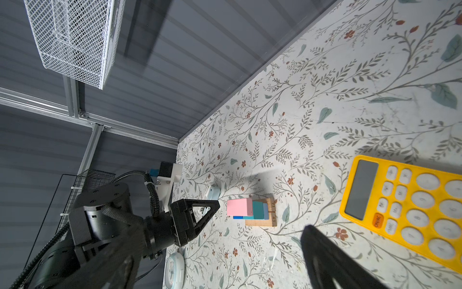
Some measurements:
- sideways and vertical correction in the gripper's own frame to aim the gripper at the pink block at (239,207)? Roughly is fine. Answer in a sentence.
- The sideways and vertical offset from the gripper's axis to the pink block at (239,207) is 3 cm to the right and 16 cm down.
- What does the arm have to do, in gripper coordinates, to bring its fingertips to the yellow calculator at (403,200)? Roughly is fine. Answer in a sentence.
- Measured from the fingertips in gripper coordinates, the yellow calculator at (403,200) lies 21 cm to the right, 5 cm down and 7 cm forward.
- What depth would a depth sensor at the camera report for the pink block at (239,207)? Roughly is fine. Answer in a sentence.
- Measured from the camera, the pink block at (239,207) is 31 cm away.
